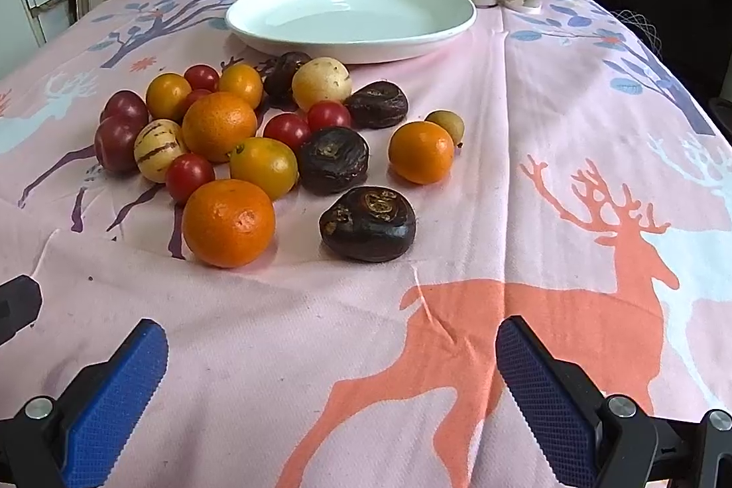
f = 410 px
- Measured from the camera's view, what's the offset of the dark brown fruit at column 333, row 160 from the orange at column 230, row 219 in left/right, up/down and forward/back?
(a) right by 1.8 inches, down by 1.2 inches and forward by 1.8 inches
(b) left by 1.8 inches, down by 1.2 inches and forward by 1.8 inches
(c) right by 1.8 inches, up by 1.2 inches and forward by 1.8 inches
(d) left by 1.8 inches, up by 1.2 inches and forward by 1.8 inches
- c
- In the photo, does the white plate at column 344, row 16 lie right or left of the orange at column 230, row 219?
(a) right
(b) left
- a
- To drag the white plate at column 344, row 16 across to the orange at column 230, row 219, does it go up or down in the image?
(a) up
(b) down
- b
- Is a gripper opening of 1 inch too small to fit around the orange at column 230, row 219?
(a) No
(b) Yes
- b
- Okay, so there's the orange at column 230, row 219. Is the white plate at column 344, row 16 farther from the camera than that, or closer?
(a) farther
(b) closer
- a
